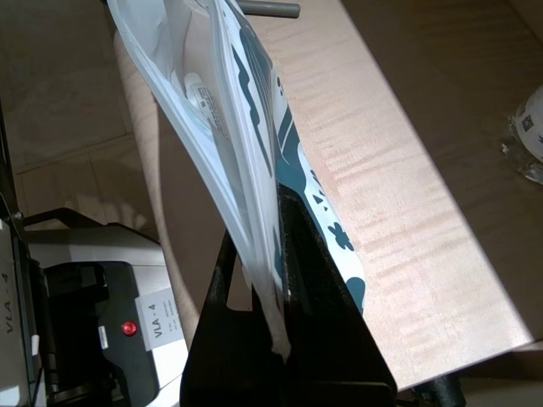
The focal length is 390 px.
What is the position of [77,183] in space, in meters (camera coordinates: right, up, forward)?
(-0.561, 0.059, 1.078)

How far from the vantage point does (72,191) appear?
106.9 centimetres

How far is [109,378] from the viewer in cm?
70.0

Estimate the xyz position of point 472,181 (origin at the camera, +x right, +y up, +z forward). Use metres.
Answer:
(0.147, 0.016, 0.303)

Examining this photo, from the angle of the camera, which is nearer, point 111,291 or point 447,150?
point 447,150

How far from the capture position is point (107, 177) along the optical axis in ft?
3.58

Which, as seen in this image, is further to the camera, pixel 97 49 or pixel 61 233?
pixel 97 49

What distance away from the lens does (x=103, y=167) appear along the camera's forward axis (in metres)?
1.10

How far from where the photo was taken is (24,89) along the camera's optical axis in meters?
1.20

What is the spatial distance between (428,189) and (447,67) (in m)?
0.12

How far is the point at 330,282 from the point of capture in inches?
3.29

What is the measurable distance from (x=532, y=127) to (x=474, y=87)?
0.247 feet

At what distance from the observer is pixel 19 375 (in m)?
0.34

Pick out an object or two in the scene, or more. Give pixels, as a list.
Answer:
- bag (232, 110)

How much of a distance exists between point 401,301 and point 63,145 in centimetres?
114.4

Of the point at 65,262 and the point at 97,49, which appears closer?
the point at 65,262

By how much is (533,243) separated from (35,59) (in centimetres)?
146.5

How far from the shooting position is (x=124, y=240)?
766 mm
